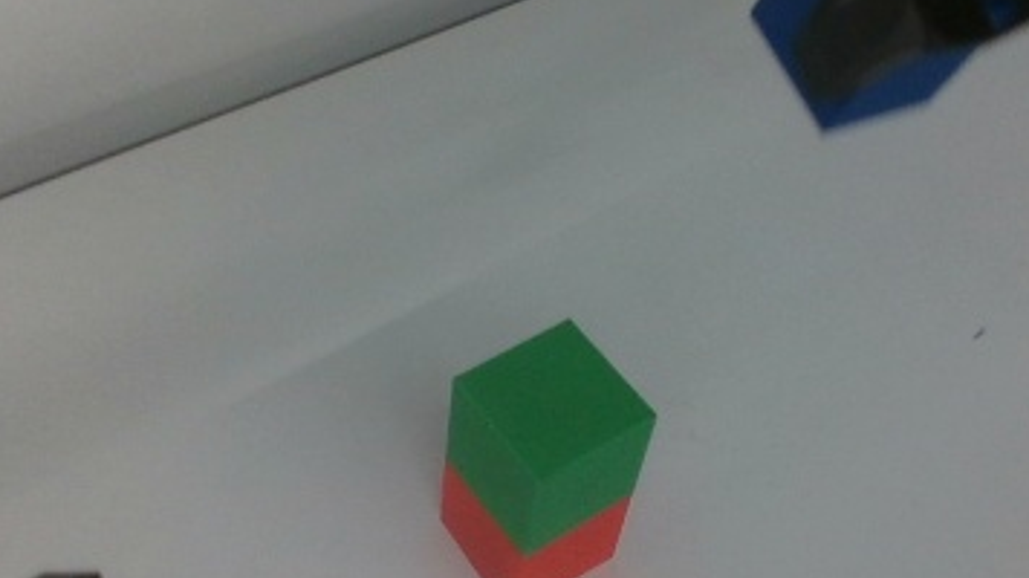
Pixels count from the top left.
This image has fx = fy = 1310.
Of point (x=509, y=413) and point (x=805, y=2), point (x=509, y=413) is lower.
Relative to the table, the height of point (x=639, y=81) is 0.0 centimeters.
